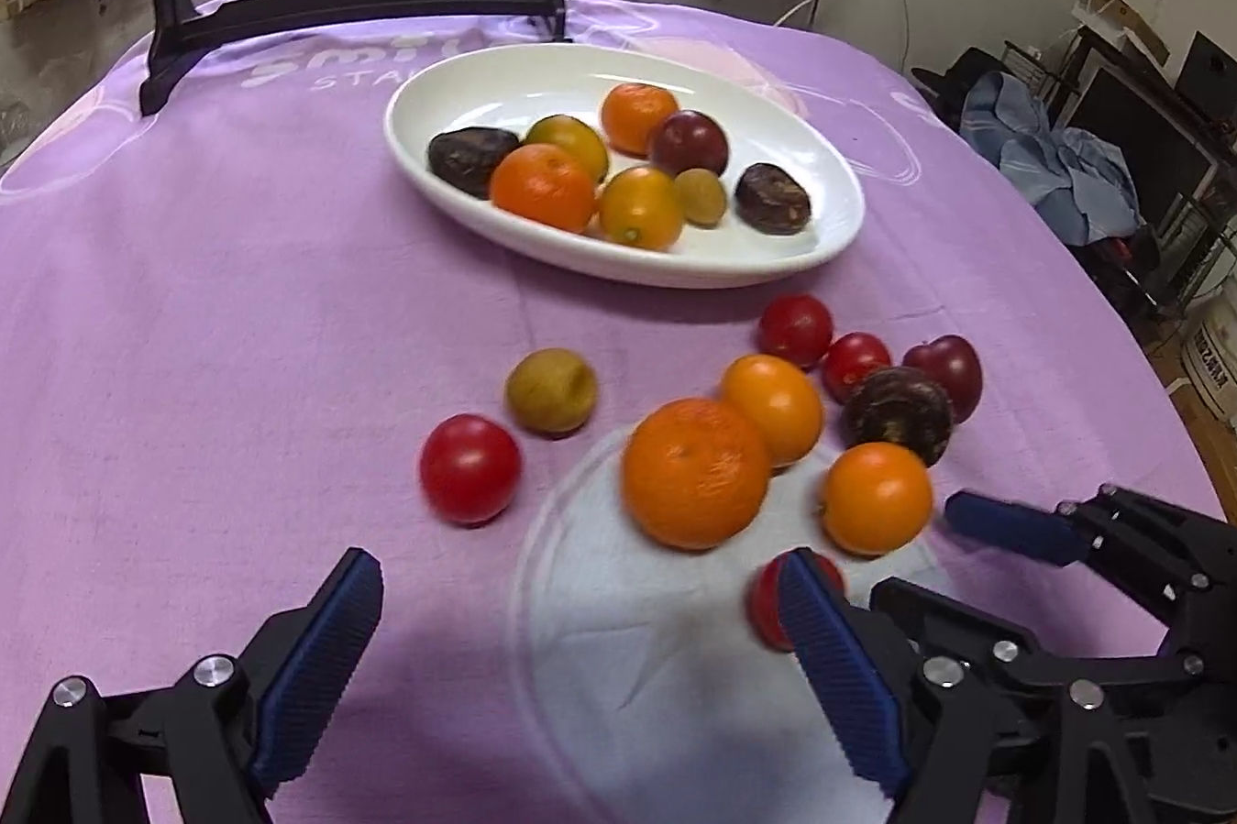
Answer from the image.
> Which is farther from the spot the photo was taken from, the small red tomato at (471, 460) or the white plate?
The white plate is more distant.
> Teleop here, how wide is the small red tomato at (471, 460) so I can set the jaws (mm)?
Around 28 millimetres across.
